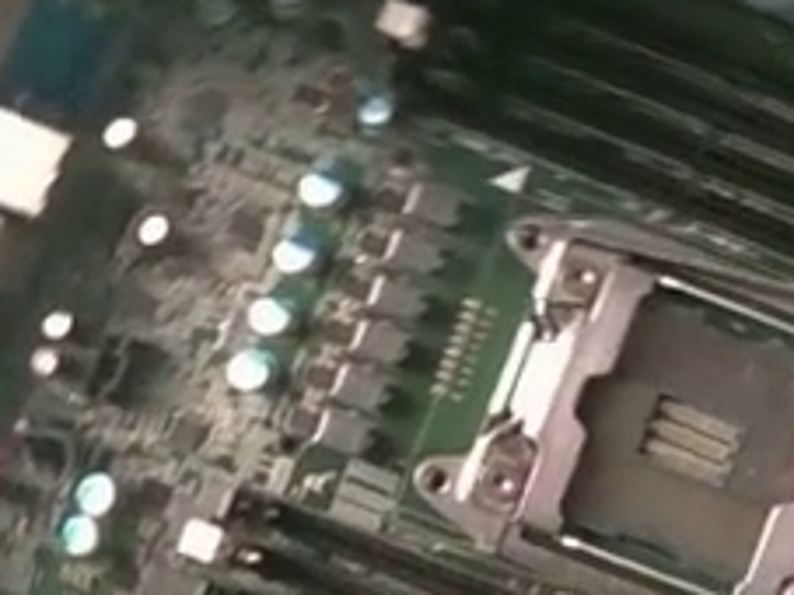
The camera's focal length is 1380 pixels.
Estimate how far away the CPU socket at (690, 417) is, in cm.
29.5
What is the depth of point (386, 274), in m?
0.297
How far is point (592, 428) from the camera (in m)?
0.295
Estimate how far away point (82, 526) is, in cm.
28.9
